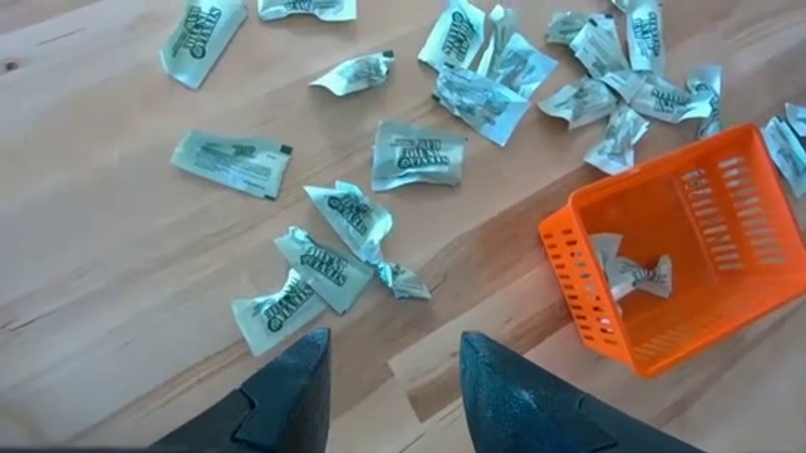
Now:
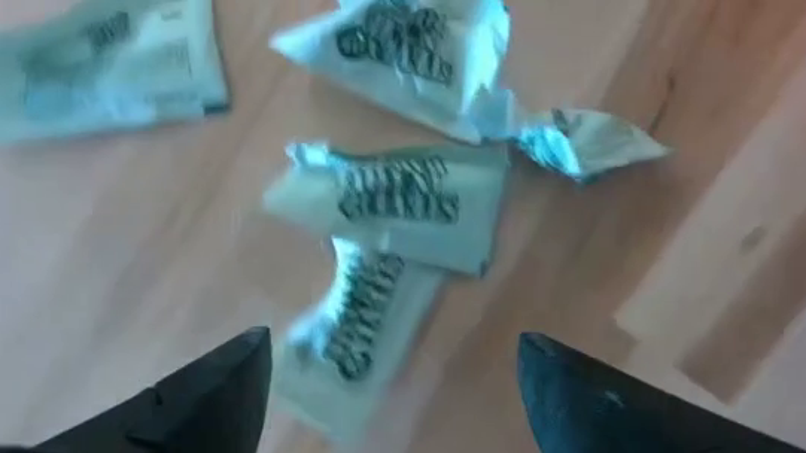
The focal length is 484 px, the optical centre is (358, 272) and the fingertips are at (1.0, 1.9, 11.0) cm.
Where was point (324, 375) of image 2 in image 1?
[260, 321]
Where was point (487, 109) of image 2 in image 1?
[370, 250]
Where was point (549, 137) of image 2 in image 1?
[388, 271]
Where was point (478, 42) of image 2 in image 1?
[379, 225]
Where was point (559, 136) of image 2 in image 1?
[393, 272]
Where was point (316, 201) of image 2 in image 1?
[293, 250]
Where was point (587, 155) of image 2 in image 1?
[401, 285]
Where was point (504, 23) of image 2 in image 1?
[390, 223]
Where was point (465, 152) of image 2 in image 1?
[357, 262]
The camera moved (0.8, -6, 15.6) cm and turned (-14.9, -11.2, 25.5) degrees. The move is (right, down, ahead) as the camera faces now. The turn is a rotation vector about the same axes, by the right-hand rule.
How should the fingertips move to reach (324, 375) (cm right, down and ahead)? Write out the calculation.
Match in image 1: (260, 321)
Lens distortion: small
With the camera's turn undone = (260, 321) rotated by (14.9, 11.2, -25.5) degrees = (356, 215)
Shift in y = 215 − 375 = -160 px
Pixels from centre = 215 − 272 = -57 px
Depth = (focal length × move down − pixels from centre × move ahead) / shift = (484 × (-6) − (-57) × 15.6) / (-160) = (-2904 − (-889.2)) / (-160) = -2014.8 / (-160) = 12.6 cm
Right of the camera = (x − centre x) × depth / focal length = (324 − 358) × 12.6 / 484 = -0.9 cm
Down from the camera = (y − centre y) × depth / focal length = (375 − 272) × 12.6 / 484 = 2.7 cm
From the fingertips = (right, down, depth) − fingertips = (-0.9, 2.7, 12.6) − (1.0, 1.9, 11.0) = (-1.9, 0.8, 1.6) cm
Between the fingers? maybe
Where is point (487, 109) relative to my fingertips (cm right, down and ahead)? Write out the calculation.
Match in image 1: (370, 250)
Lens distortion: small
With the camera's turn undone = (370, 250) rotated by (14.9, 11.2, -25.5) degrees = (426, 96)
Shift in x = 426 − 487 = -61 px
Pixels from centre = 426 − 358 = 68 px
Depth = (focal length × move right − pixels from centre × move ahead) / shift = (484 × 0.8 − 68 × 15.6) / (-61) = (387.2 − 1060.8) / (-61) = -673.6 / (-61) = 11.0 cm
Right of the camera = (x − centre x) × depth / focal length = (487 − 358) × 11.0 / 484 = 2.9 cm
Down from the camera = (y − centre y) × depth / focal length = (109 − 272) × 11.0 / 484 = -3.7 cm
From the fingertips = (right, down, depth) − fingertips = (2.9, -3.7, 11.0) − (1.0, 1.9, 11.0) = (1.9, -5.6, 0.0) cm
Between the fingers? no
